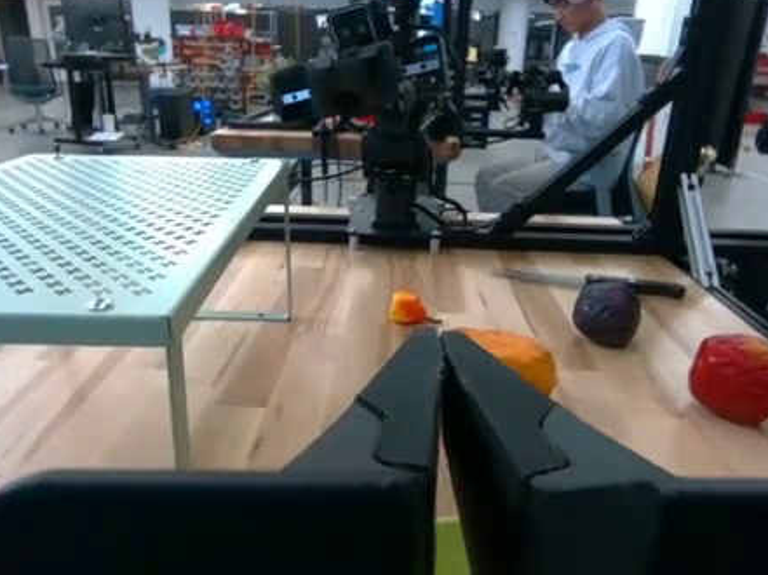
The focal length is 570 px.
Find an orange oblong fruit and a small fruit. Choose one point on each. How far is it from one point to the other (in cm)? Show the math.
Orange oblong fruit: pixel (518, 351), depth: about 40.6 cm
Small fruit: pixel (739, 368), depth: about 39.4 cm
Offset across the image: about 15.4 cm
Depth offset = 40.6 - 39.4 = 1.2 cm
Total distance = sqrt(offset across the image^2 + depth offset^2) = sqrt(15.4^2 + 1.2^2) = 15.4 cm
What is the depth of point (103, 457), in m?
0.360
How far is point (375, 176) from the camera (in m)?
0.747
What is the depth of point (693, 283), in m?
0.679
